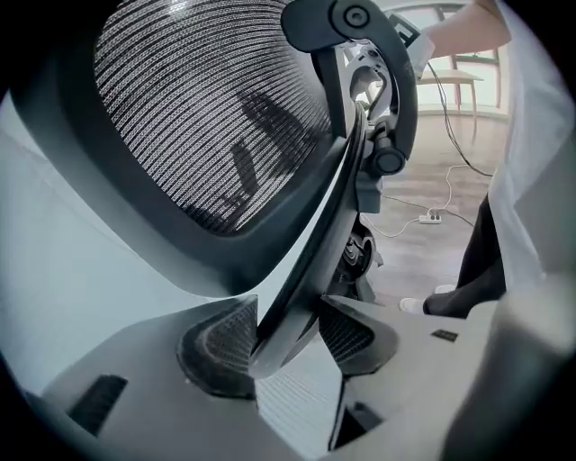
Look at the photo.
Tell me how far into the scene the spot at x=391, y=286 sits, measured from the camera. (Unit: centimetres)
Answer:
80.3
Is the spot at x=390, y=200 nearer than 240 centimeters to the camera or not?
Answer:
Yes.
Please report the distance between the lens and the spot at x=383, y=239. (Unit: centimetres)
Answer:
100.7
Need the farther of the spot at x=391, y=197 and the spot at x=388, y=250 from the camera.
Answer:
spot at x=391, y=197
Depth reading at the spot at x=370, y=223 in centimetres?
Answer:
115.5
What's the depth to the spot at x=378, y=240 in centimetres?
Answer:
102.9
